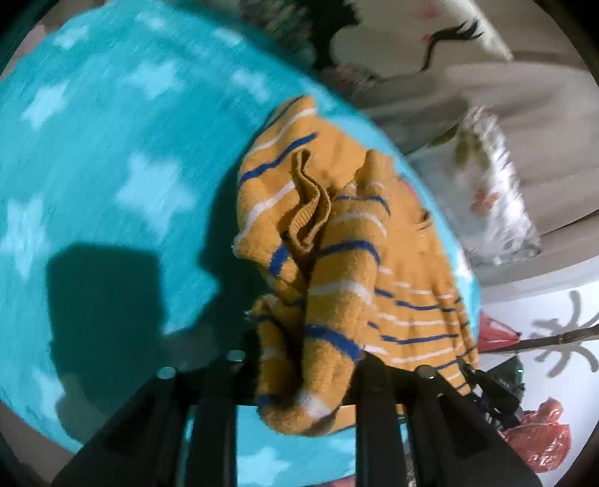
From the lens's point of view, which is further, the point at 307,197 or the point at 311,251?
the point at 307,197

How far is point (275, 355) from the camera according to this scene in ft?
0.27

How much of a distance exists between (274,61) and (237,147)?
6.34 inches

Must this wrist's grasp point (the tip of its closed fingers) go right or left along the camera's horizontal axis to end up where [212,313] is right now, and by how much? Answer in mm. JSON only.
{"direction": "left", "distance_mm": 53}

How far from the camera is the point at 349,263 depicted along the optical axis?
93 millimetres

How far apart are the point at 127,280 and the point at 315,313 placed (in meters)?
0.11

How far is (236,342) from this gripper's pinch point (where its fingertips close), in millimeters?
48

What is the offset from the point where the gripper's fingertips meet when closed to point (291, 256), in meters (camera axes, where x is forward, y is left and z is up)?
(-0.017, 0.002, 0.032)

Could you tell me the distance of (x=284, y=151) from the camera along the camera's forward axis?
147 millimetres

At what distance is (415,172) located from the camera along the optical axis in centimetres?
39.1

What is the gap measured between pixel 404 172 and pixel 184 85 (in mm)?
355

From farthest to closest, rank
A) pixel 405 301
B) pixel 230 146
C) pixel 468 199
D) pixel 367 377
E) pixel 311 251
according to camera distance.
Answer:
pixel 468 199 → pixel 405 301 → pixel 230 146 → pixel 311 251 → pixel 367 377

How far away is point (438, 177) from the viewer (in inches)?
14.47

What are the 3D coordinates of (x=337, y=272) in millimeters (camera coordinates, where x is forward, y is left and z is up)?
(93, -17, -9)

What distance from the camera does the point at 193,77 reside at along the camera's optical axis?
0.15 metres

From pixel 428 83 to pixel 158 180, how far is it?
39.0 centimetres

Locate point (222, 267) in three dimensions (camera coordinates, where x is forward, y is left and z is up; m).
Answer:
(0.148, 0.048, -0.011)

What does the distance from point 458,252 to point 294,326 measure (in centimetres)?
56.5

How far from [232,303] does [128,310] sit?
2.73 inches

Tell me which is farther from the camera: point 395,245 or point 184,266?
point 395,245

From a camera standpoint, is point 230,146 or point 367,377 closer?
point 367,377

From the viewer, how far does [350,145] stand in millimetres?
236

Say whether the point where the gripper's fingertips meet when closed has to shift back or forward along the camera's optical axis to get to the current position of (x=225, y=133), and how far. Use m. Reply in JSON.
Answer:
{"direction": "forward", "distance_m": 0.036}

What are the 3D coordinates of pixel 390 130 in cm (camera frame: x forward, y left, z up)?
(36.7, -17.9, 22.8)

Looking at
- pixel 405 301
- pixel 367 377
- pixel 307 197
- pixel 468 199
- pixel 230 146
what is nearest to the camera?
pixel 367 377

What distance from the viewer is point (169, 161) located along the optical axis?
0.14m

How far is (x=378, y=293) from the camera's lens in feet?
0.69
